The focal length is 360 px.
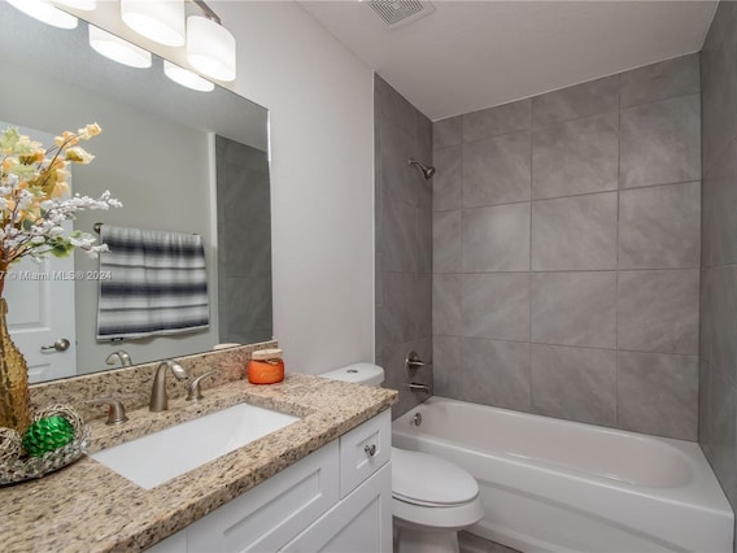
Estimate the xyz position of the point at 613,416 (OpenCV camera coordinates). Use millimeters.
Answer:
(1419, 810, 2130)

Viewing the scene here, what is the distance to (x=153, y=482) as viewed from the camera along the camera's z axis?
847 millimetres

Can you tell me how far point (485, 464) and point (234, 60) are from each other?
6.64ft

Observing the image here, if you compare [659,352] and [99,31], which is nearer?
[99,31]

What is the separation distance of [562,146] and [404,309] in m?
1.41

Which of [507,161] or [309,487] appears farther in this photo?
[507,161]

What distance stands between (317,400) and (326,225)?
905 millimetres

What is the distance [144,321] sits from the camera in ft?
3.45

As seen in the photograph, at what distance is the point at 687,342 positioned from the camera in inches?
77.1

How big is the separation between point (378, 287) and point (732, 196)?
1555mm

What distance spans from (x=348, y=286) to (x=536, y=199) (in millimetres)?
1375

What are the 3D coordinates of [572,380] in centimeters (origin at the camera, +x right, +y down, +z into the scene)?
(124, 64, 223)

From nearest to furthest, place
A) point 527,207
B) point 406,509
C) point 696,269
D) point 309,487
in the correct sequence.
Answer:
point 309,487 < point 406,509 < point 696,269 < point 527,207

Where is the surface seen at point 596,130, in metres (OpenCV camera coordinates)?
(1.35, -0.87, 2.17)

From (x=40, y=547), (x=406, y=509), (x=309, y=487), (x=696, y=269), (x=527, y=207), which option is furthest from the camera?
(x=527, y=207)

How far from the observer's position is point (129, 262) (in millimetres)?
1015

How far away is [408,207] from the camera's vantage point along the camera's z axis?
7.86 feet

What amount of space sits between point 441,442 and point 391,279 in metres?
0.94

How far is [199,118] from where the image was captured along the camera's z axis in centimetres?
122

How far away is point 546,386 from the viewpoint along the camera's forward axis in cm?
230

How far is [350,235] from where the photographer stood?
1908 millimetres

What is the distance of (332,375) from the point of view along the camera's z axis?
5.45 feet

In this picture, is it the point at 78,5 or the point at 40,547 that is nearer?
the point at 40,547
